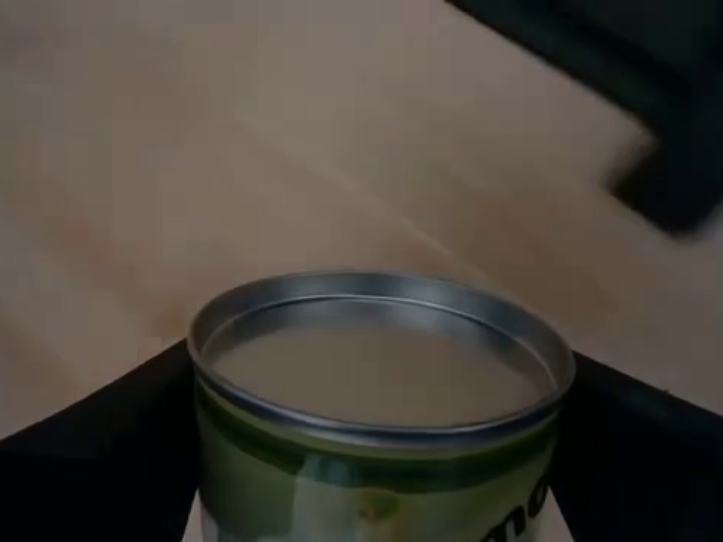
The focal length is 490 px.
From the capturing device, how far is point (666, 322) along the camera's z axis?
0.495 ft

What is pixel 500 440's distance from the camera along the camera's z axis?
0.07 metres

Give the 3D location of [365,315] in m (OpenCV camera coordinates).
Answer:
(0.001, 0.010, 0.110)

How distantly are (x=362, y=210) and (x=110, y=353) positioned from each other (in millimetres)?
123

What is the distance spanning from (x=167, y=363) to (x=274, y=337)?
2.2cm

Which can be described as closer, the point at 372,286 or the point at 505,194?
the point at 372,286

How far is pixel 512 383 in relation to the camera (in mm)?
94

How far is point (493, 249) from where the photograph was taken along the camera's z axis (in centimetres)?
15.9

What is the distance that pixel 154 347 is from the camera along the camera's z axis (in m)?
0.19

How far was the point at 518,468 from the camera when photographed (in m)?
0.07

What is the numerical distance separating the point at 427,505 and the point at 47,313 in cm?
19.8

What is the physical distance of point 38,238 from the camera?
0.20 m

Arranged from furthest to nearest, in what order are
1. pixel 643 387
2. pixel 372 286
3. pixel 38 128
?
pixel 38 128 > pixel 372 286 > pixel 643 387

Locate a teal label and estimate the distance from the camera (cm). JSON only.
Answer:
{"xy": [300, 494], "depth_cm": 6.9}

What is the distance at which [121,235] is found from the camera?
18.9cm

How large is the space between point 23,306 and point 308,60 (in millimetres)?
162

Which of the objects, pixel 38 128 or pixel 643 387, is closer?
pixel 643 387

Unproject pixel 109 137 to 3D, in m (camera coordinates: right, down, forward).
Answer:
(-0.099, -0.052, 0.185)
